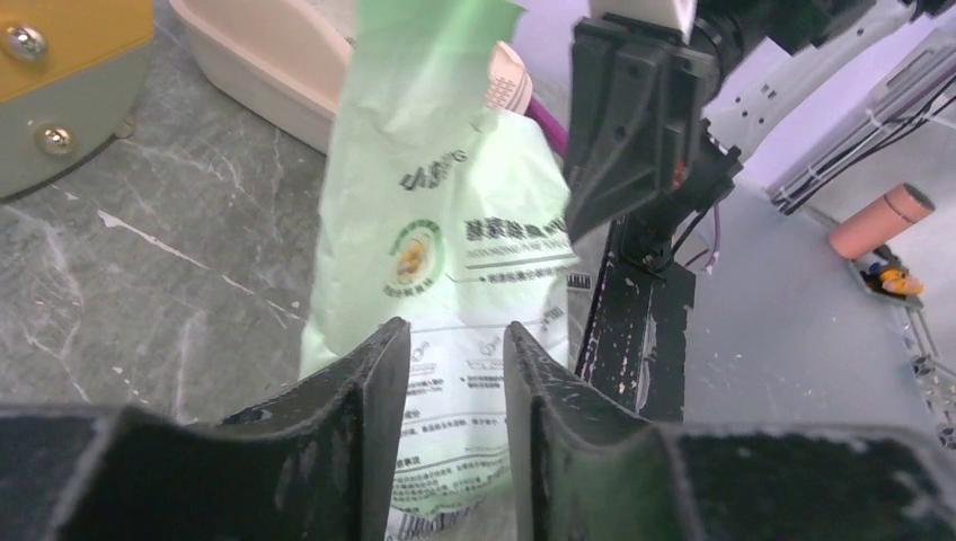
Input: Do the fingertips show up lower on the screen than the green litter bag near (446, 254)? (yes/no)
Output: Yes.
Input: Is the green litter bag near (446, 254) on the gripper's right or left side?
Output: left
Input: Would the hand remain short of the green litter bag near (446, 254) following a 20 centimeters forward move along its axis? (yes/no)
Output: No.
